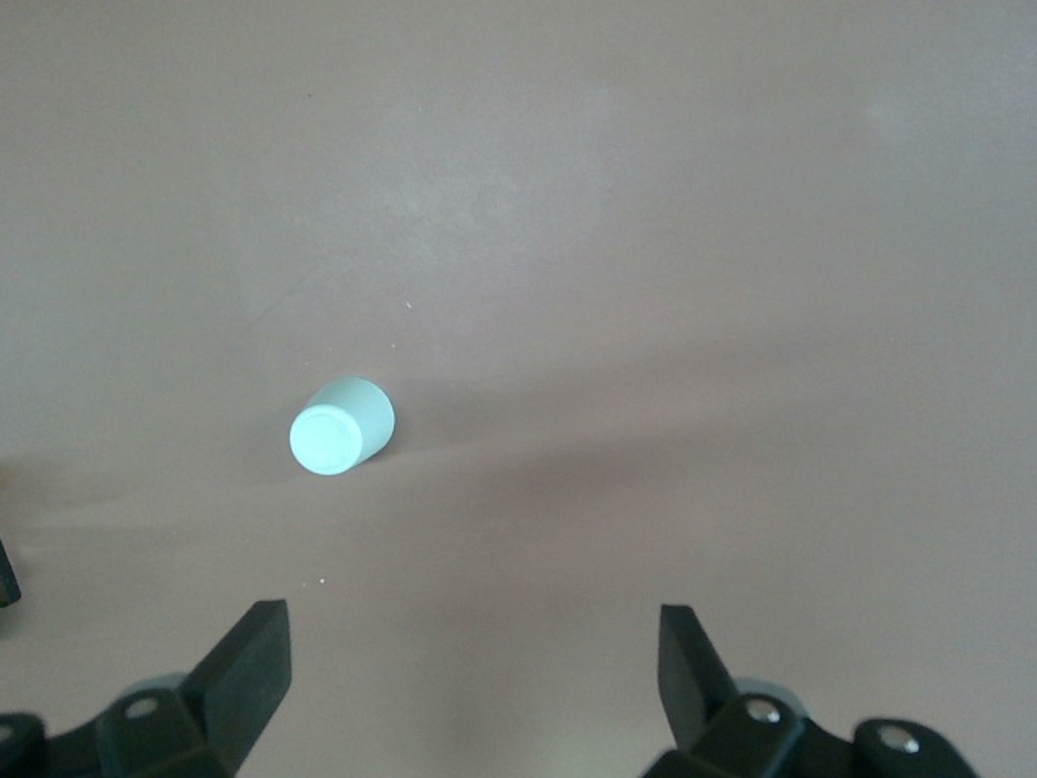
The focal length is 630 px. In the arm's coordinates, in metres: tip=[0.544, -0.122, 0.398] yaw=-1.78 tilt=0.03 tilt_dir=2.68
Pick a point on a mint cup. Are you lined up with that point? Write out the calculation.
Mint cup: pixel (342, 428)
Spot straight below the gripper: (509, 393)
Offset right in the picture ~ -0.126 m
Offset up in the picture ~ -0.012 m
Picture right, in the arm's axes = (cos(yaw), sin(yaw)) = (cos(-1.78), sin(-1.78)) = (-0.208, -0.978)
Picture up, in the arm's axes = (-sin(yaw), cos(yaw)) = (0.978, -0.208)
Move = offset right * picture right + offset up * picture up = -0.126 * (-0.208, -0.978) + (-0.012) * (0.978, -0.208) = (0.014, 0.126) m
Target = tip + move = (0.544, -0.122) + (0.014, 0.126) = (0.558, 0.004) m
Distance to move = sqrt(0.014**2 + 0.126**2) = 0.127 m
Lined up (within 0.02 m)? 0.127 >= 0.02, so no
